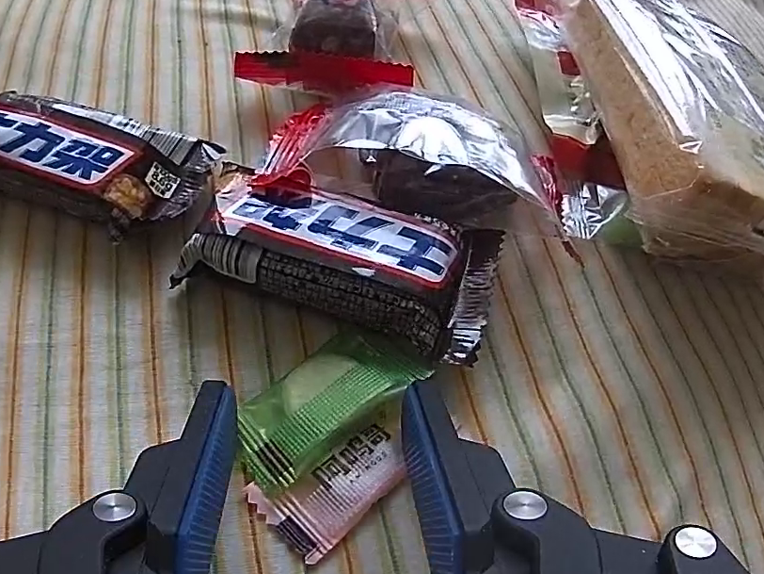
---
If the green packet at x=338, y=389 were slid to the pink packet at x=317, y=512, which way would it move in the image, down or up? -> down
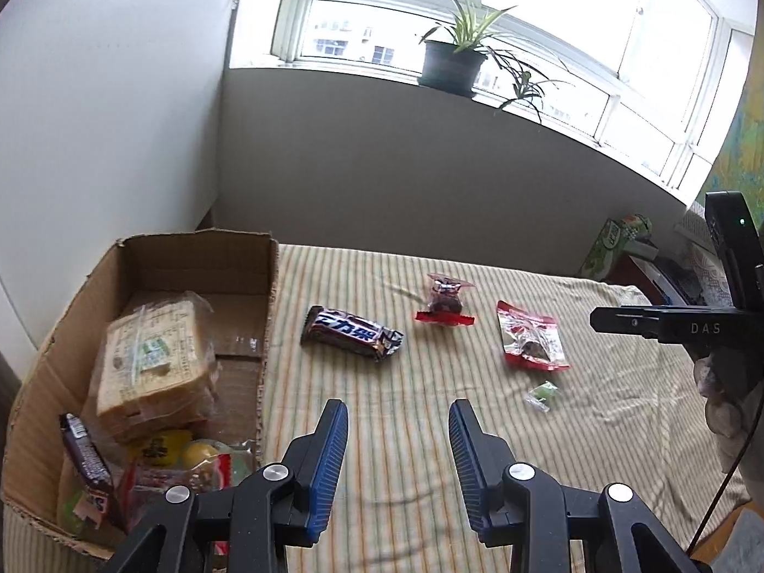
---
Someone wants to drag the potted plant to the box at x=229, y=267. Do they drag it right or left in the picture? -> left
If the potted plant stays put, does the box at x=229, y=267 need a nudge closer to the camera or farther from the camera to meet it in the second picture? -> farther
